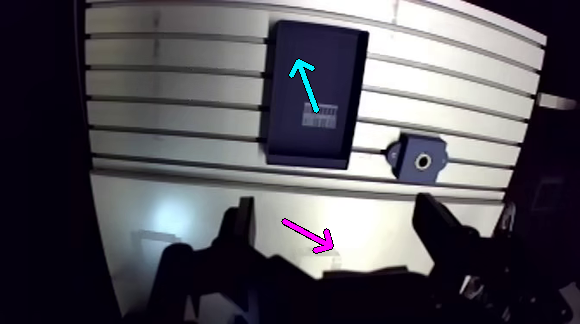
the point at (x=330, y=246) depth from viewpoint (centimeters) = 58
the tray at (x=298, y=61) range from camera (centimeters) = 45
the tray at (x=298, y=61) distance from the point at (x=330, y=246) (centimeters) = 33
